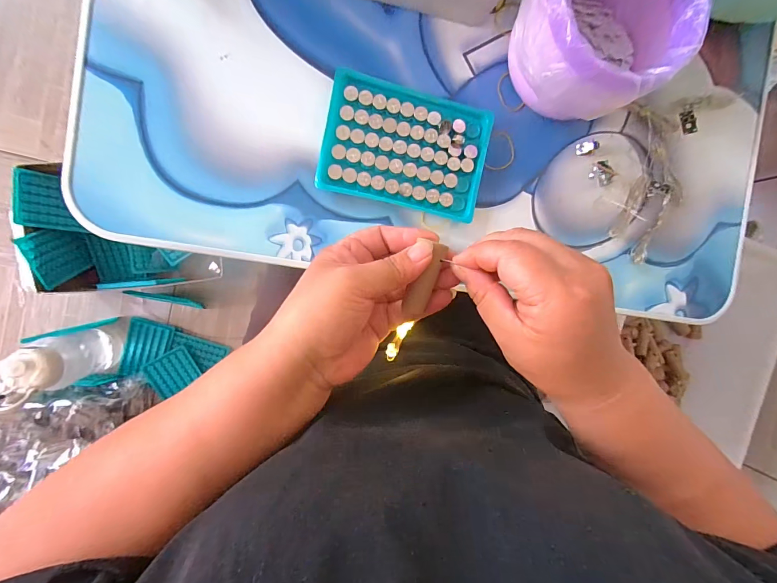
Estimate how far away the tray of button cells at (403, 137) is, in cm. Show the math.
Edge pixels: (324, 126), (484, 165)
Actual size ≈ 13.4 cm
Apparent size = sqrt((484 - 324)^2 + (165 - 126)^2) = 165 px
Focal length ≈ 350 px
Distance = focal length * actual size / apparent size = 350 * 13.4 / 165 = 28.4 cm
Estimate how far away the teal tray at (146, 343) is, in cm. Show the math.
Edge pixels: (142, 317), (127, 376)
Actual size ≈ 12.8 cm
Apparent size = sqrt((142 - 127)^2 + (376 - 317)^2) = 61 px
Distance = focal length * actual size / apparent size = 350 * 12.8 / 61 = 73.4 cm
